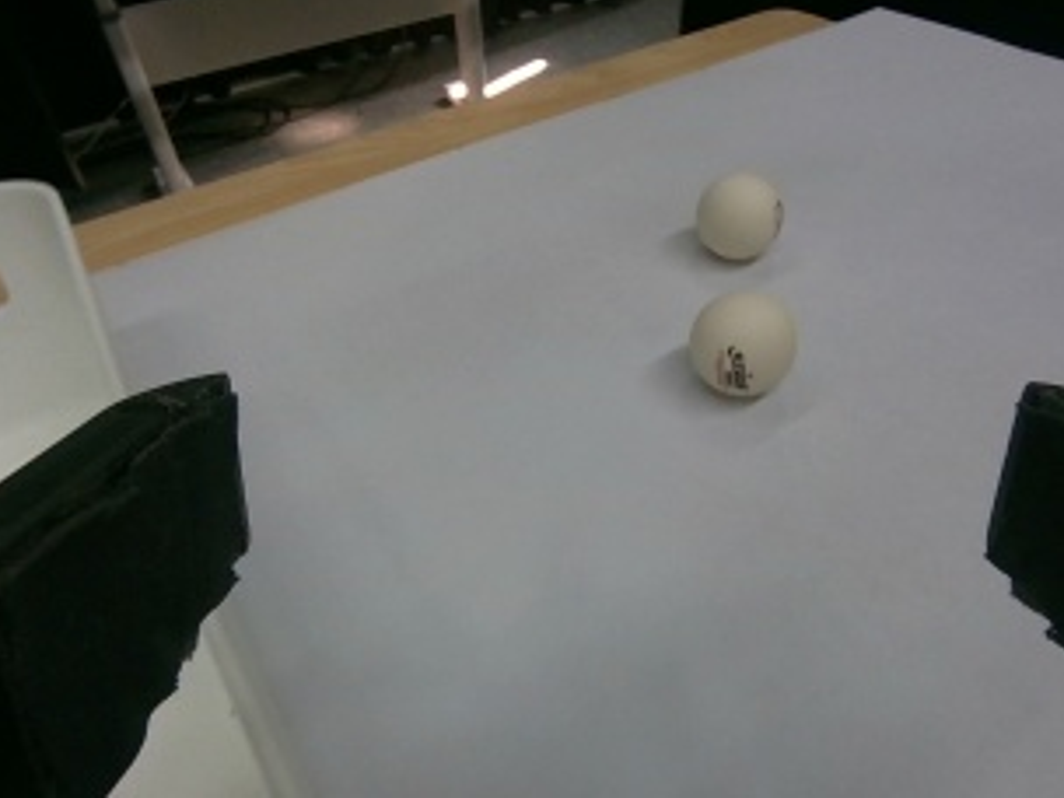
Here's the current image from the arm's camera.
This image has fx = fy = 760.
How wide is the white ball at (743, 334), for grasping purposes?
39 mm
